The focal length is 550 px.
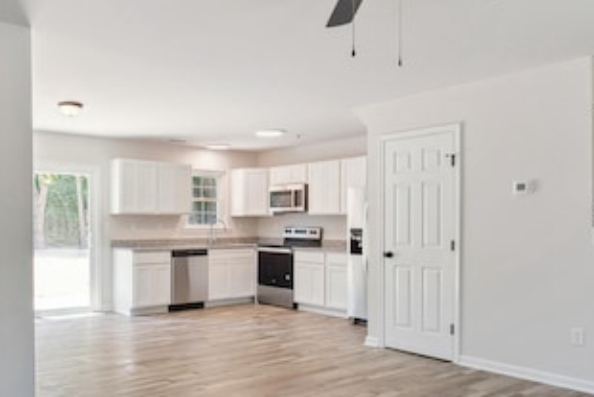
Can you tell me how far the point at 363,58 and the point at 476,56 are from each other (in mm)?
810

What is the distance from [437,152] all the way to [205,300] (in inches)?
160

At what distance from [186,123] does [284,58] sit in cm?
264

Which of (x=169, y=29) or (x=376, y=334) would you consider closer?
(x=169, y=29)

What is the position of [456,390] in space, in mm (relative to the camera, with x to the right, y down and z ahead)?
(1133, 1412, 4289)

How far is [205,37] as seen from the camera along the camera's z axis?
353cm

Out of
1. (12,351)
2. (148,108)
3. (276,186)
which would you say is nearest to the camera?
(12,351)

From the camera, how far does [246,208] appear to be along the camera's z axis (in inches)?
343

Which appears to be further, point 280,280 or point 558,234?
point 280,280

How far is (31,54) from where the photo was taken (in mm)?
3456

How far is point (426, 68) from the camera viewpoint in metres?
4.54

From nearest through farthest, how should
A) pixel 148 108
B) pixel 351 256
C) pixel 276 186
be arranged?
pixel 148 108
pixel 351 256
pixel 276 186

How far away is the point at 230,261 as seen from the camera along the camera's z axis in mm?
8133

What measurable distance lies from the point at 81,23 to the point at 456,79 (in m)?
3.14

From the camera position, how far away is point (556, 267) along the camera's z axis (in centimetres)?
458

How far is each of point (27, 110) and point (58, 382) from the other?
2127 millimetres

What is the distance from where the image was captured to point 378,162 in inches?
224

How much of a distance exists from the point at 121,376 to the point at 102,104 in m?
2.64

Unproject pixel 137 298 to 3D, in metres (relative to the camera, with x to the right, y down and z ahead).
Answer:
(-2.15, 1.33, 7.02)

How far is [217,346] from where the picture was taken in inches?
213

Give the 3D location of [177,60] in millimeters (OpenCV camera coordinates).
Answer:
(-900, -1021, 3961)

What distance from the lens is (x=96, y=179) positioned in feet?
24.0

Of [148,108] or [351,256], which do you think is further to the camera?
[351,256]
